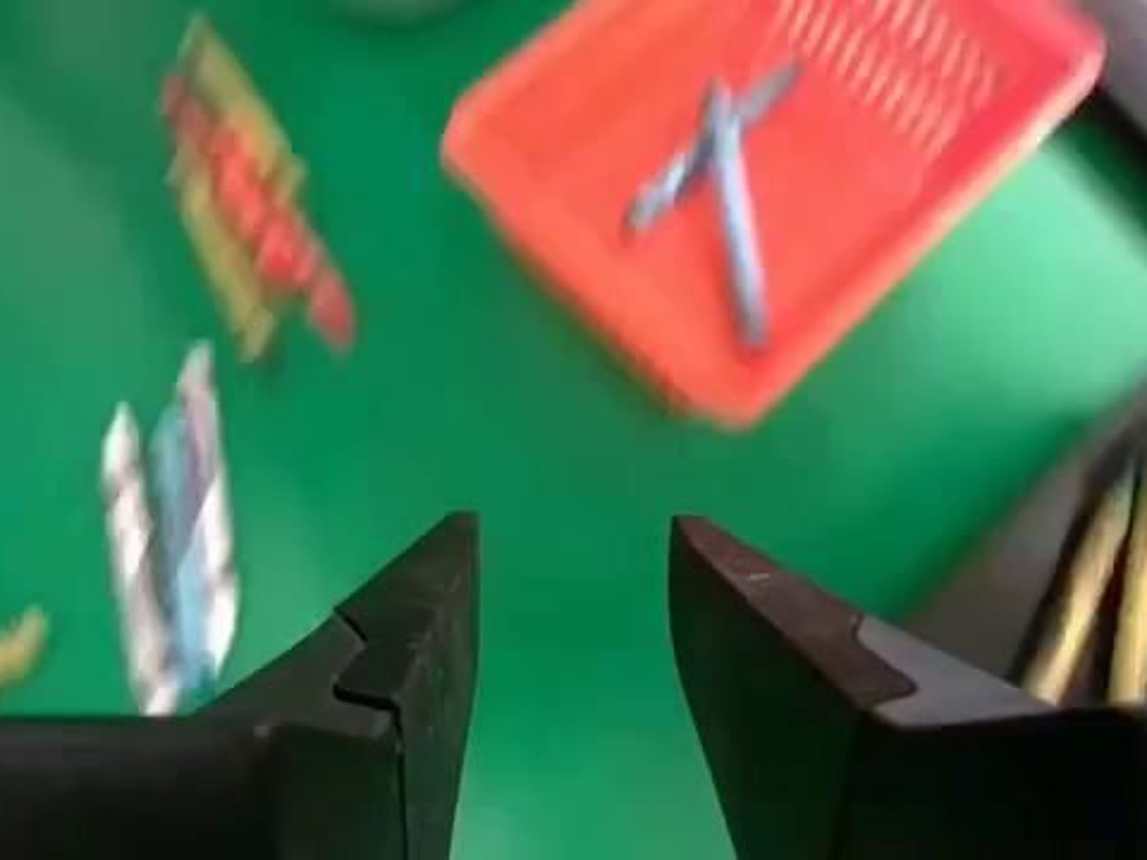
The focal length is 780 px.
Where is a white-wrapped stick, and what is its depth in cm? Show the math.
Position in the image: (194, 385)
Opposite edges: (192, 350), (226, 654)
Size in the image = sqrt((226 - 192)**2 + (654 - 350)**2) = 306 px
True size ~ 9.8 cm
Depth = focal length * true size / size in the image = 780 * 9.8 / 306 = 25.0 cm
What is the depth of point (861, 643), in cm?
7.0
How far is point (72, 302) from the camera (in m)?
0.261
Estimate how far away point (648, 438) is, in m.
0.248
